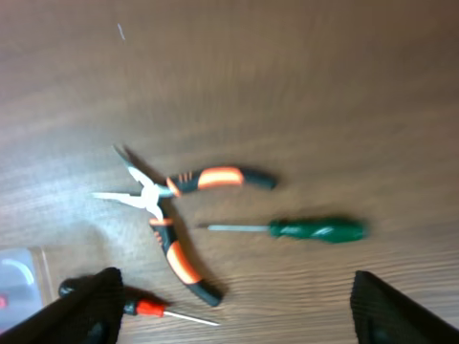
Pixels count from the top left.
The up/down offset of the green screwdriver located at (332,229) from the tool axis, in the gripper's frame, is 6.9 centimetres down.
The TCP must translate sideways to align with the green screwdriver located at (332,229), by 7.2 centimetres right.
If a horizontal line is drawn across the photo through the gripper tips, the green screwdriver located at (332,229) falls above it.
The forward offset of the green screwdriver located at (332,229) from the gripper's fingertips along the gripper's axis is 12.6 centimetres.
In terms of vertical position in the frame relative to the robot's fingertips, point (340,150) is further up.
